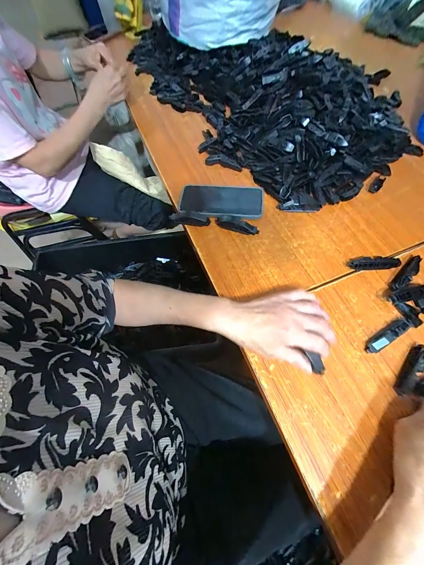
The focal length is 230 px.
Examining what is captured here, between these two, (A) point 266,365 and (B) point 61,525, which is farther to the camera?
(A) point 266,365

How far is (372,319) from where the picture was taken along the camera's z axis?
1.204 ft

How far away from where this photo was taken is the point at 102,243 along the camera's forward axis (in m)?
0.800

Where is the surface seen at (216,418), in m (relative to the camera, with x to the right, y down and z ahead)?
(0.007, 0.232, 0.386)

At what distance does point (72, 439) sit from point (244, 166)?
0.543 m

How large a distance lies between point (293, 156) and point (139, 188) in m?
0.442

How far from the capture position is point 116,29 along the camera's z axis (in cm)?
81.6

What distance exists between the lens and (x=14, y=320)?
196 mm

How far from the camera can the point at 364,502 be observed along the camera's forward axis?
0.889 ft

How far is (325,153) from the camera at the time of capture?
1.603ft

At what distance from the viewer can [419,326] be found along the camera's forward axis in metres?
0.361

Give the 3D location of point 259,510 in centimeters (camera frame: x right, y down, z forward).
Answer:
(7.1, 34.6, 34.1)

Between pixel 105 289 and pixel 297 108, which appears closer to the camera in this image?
pixel 105 289

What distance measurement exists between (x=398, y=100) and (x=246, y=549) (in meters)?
0.980

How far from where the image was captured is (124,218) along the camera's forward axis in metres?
0.777

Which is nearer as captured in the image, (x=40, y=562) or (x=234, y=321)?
(x=40, y=562)

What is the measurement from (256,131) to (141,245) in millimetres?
504

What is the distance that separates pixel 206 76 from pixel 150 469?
903 millimetres

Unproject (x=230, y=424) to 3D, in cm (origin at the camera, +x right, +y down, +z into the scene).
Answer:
(3.1, 24.2, 38.6)

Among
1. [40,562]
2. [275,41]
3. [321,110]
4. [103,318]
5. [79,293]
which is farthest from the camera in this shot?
[275,41]

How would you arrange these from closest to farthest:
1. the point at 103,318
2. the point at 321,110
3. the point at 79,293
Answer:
the point at 79,293 → the point at 103,318 → the point at 321,110

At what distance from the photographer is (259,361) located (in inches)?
13.36

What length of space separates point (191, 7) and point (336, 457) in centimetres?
91.8
